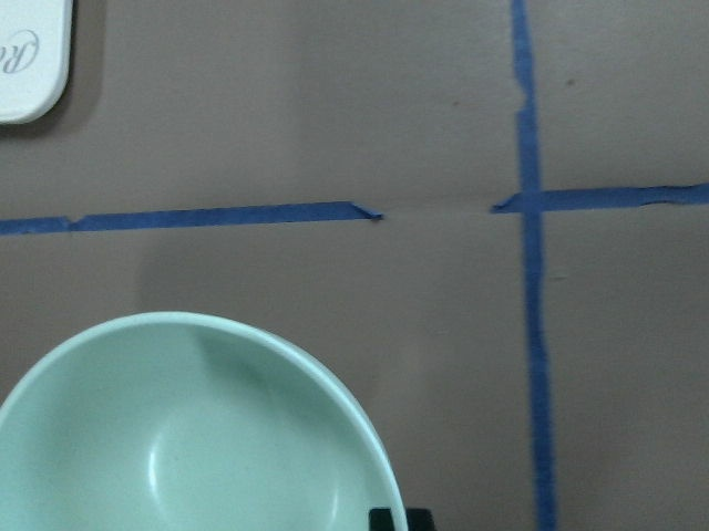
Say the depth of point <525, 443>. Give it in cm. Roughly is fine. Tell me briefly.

25 centimeters, roughly.

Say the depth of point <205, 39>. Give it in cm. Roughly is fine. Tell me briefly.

29 centimeters, roughly.

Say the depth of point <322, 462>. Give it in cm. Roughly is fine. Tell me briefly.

19 centimeters, roughly.

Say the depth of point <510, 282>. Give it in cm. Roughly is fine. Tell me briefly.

25 centimeters, roughly.

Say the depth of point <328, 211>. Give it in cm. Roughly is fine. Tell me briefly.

27 centimeters, roughly.

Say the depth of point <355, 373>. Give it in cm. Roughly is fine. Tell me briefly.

27 centimeters, roughly.

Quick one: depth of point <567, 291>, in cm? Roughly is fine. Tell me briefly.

Maybe 24 centimeters.

